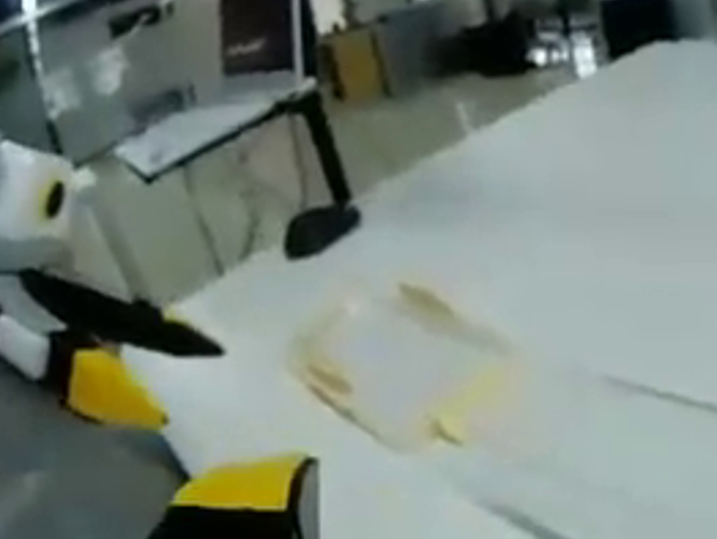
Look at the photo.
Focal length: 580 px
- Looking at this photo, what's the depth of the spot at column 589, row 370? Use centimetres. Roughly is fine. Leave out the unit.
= 34
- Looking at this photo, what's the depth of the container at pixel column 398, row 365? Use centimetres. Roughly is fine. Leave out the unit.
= 42
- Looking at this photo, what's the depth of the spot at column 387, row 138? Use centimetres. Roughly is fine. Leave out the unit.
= 404
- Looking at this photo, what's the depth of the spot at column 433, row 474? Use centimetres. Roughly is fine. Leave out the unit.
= 31
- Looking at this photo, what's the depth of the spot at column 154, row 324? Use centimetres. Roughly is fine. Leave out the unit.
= 37
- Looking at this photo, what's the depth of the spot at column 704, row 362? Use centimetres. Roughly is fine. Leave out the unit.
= 30
